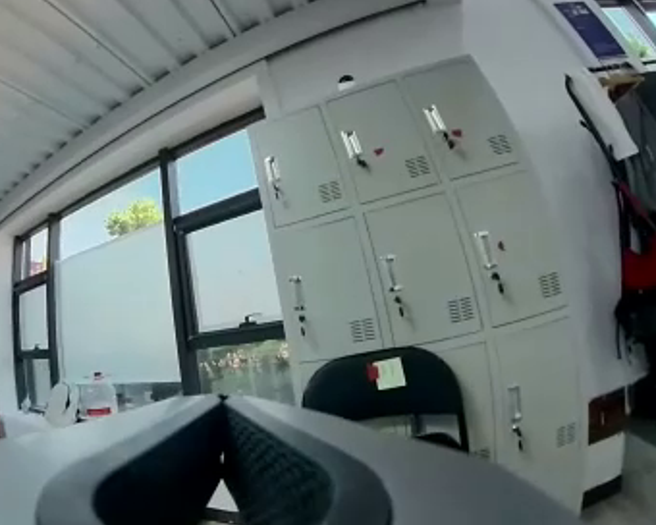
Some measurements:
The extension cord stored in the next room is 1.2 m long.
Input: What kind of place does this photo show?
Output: It shows an indoor room with large windows and a bank of lockers against the wall.
Input: From the camera, how far is the spot at pixel (91, 14)?
Output: Estimated at 0.94 meters.
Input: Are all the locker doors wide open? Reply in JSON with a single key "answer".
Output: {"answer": "no"}
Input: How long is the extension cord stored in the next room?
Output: 1.2 m
Input: quick q: the chair at pixel (384, 390) under 2 meters from the cam?
Output: yes
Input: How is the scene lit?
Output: Daylight from the windows
Input: depth check: the spot at pixel (58, 37) vs the spot at pixel (460, 437), which is farther
Output: The spot at pixel (58, 37) is the more distant one.
